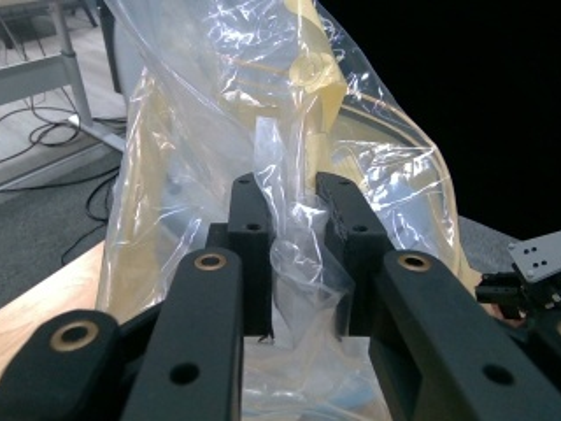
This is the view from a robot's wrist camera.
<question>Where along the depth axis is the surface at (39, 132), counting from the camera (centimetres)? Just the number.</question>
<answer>188</answer>
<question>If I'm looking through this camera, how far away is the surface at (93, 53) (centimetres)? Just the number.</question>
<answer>274</answer>
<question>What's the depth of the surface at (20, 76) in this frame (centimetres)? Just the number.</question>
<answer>157</answer>
